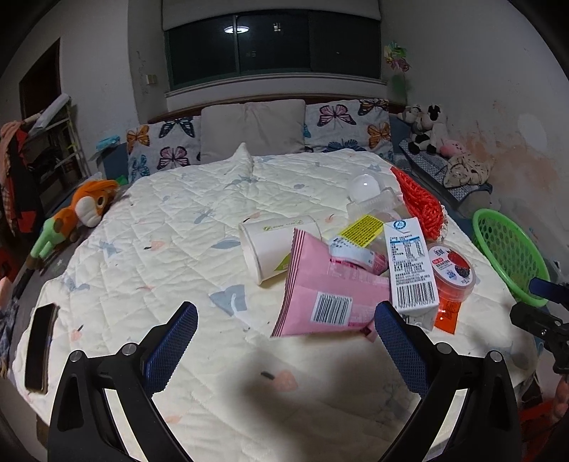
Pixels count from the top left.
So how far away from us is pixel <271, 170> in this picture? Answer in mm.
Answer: 502 millimeters
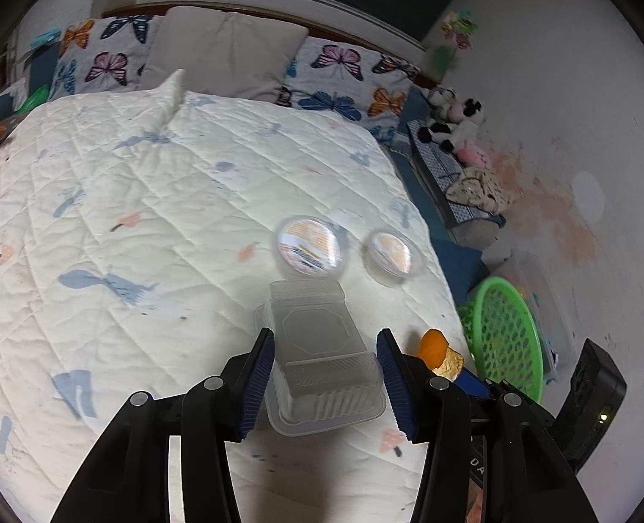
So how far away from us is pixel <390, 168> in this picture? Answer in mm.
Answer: 431 millimeters
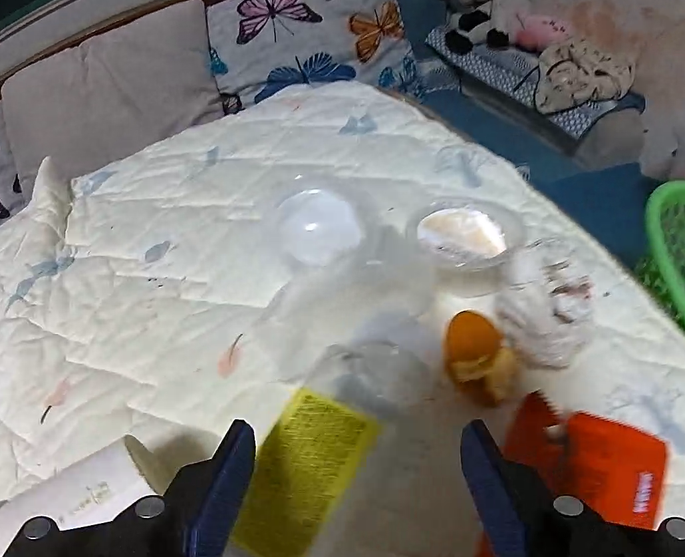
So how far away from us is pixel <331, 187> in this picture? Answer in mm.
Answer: 320 millimeters
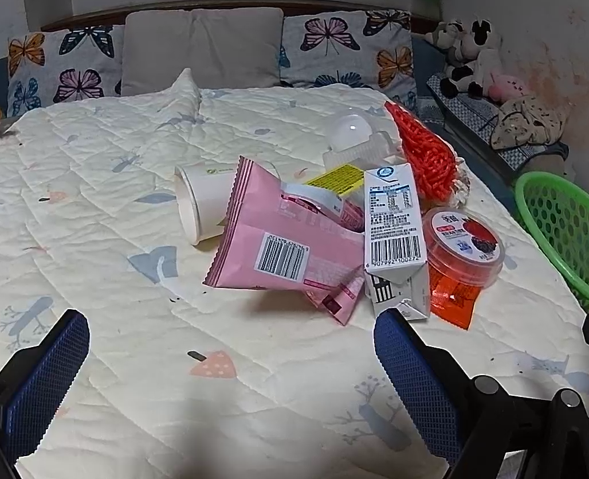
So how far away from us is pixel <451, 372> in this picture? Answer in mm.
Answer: 80 millimeters
